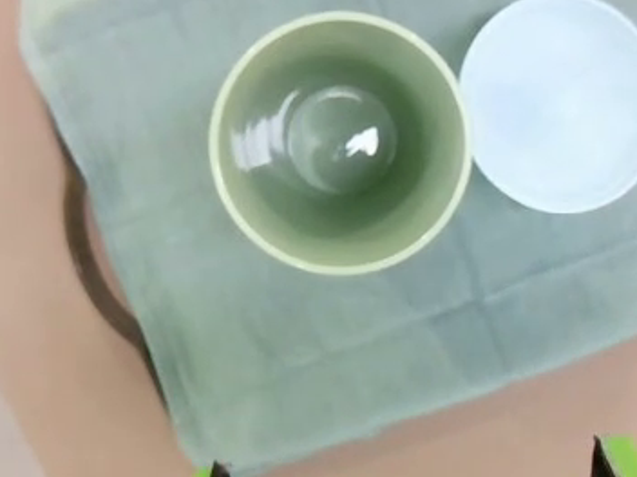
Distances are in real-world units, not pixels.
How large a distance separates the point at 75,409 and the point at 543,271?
311 millimetres

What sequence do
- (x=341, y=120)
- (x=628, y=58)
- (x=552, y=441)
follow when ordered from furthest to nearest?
(x=552, y=441), (x=341, y=120), (x=628, y=58)

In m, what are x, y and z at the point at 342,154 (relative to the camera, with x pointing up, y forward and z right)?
(0.047, 0.370, 0.014)

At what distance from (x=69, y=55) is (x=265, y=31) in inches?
4.49

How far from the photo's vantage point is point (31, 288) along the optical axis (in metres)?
0.394

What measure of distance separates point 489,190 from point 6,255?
302mm

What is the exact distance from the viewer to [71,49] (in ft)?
1.150

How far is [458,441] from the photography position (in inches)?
15.98

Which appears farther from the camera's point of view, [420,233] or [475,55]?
[475,55]

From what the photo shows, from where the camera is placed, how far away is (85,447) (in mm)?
412

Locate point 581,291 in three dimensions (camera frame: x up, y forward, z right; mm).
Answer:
(-32, 371, 157)

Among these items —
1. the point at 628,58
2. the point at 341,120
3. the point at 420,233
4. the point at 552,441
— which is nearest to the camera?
the point at 420,233

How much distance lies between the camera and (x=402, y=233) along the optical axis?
237mm

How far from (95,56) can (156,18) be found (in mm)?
42

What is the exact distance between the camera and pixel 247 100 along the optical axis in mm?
246

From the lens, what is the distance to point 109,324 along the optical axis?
36.5cm

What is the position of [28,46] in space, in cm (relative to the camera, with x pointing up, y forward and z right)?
(11.0, 34.4, -16.9)

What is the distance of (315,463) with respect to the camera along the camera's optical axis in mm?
410

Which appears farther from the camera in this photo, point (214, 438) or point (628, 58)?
point (214, 438)

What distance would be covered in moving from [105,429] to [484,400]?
24.7cm

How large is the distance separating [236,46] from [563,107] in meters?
0.182

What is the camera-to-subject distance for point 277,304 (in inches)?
15.23
